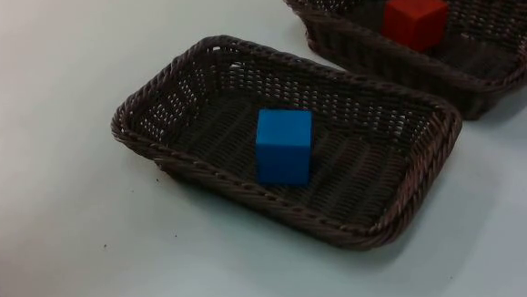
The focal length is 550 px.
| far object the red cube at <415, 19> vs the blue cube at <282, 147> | the red cube |
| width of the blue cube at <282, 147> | 4.9cm |
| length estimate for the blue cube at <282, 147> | 6.9cm |
